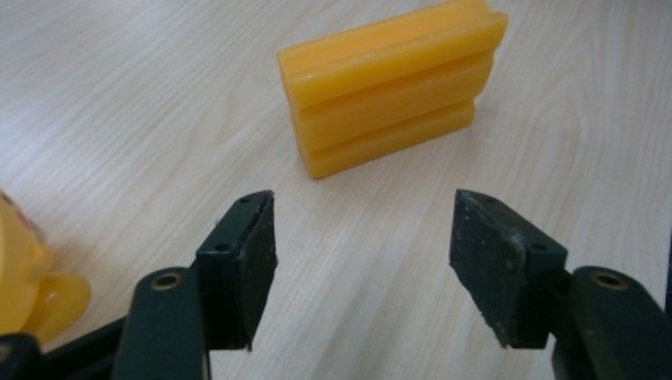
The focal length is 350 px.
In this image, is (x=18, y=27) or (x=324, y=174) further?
(x=18, y=27)

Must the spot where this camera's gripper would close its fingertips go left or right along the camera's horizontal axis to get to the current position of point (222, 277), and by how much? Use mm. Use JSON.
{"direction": "left", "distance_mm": 33}

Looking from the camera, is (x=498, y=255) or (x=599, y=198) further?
(x=599, y=198)

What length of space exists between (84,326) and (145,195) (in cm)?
7.4

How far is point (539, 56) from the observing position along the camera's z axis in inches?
9.95

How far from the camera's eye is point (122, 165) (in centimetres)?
21.5

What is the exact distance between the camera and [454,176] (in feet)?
0.65

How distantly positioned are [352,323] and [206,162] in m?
0.13

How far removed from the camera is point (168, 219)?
0.19 m

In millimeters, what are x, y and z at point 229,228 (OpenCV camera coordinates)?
(-25, 9, 79)

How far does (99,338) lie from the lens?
0.06m

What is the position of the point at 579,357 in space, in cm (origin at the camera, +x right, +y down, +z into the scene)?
(4.4, 3.0, 6.1)

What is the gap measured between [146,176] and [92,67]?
131 millimetres

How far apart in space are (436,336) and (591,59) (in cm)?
23.4

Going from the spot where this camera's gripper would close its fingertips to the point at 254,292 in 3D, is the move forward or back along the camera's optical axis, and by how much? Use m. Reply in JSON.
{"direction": "back", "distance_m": 0.035}

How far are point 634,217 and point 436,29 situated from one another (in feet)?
0.47

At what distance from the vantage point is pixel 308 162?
0.19 metres

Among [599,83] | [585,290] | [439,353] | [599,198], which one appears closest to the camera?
[585,290]

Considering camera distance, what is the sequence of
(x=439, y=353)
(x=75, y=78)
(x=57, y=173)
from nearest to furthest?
(x=439, y=353)
(x=57, y=173)
(x=75, y=78)

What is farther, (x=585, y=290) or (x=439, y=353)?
(x=439, y=353)

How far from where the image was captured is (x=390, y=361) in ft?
0.49

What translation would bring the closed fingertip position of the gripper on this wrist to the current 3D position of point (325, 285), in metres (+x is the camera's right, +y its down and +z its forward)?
(-0.015, 0.039, 0.055)

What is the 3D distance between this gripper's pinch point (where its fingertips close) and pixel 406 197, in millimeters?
85

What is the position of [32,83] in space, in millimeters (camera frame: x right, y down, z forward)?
(-233, -82, 261)

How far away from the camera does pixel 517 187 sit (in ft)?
0.63

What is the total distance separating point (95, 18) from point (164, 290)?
0.35m

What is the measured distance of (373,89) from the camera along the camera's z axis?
0.518ft
